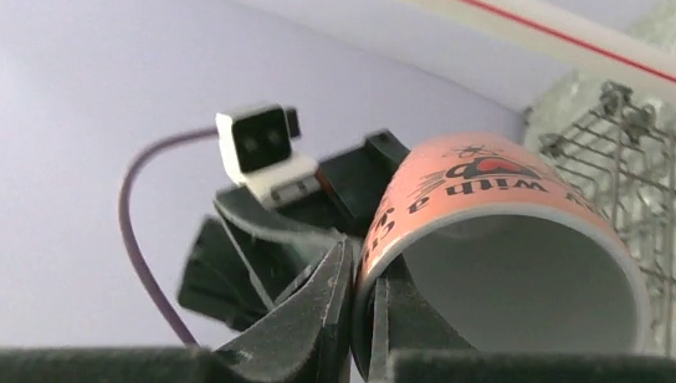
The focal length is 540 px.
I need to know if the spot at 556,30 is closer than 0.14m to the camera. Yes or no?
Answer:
No
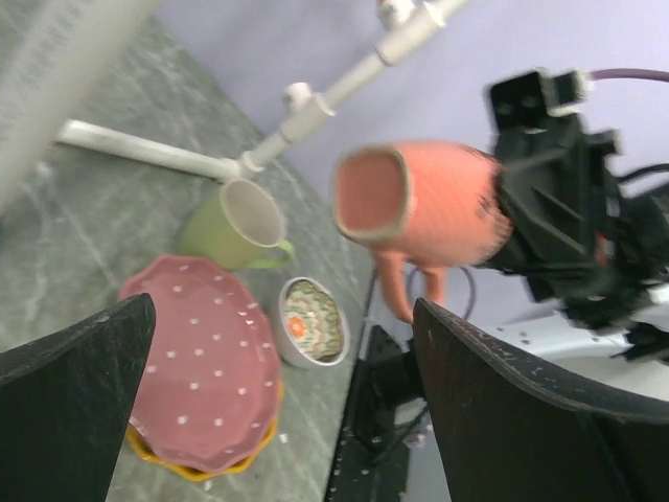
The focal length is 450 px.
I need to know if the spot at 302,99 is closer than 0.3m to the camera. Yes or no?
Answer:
No
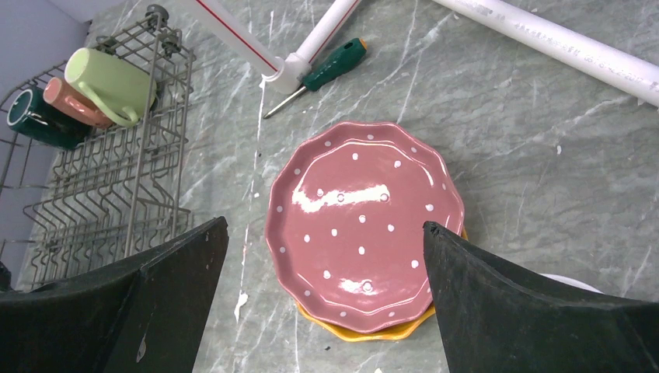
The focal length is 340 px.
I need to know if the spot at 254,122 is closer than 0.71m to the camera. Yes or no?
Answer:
Yes
